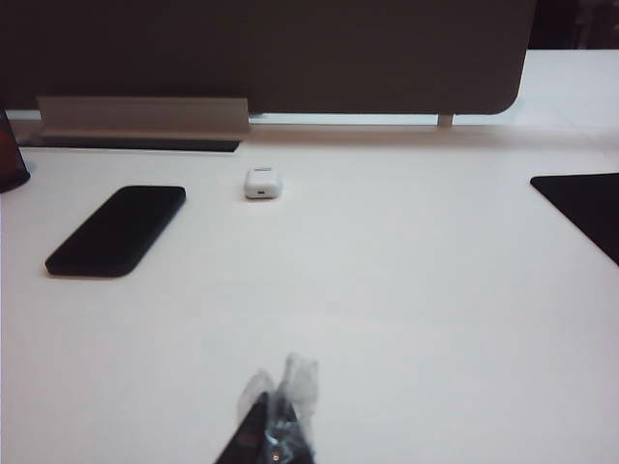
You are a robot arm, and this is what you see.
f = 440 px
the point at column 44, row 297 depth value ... 0.37 m.
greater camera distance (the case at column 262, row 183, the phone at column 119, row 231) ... The case.
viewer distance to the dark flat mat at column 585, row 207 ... 0.47 m.
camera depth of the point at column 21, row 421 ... 0.27 m.
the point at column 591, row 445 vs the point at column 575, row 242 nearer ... The point at column 591, row 445.
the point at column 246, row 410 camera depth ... 0.27 m.
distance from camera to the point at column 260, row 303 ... 0.36 m.
